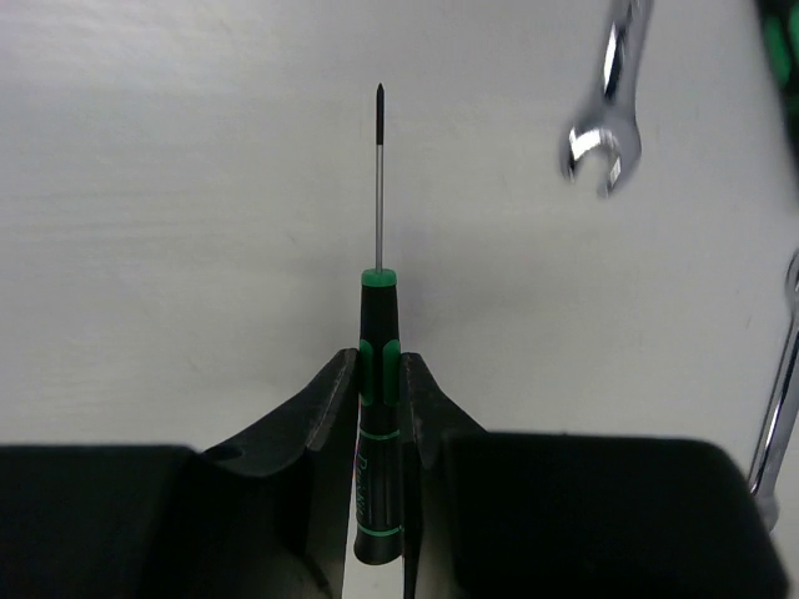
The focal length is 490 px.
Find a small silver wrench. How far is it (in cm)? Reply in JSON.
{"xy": [783, 406], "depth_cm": 22.5}
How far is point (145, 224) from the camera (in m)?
0.155
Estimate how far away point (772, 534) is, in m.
0.250
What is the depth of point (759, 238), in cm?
19.7
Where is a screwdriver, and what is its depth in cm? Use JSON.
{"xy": [378, 493], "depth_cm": 14.4}
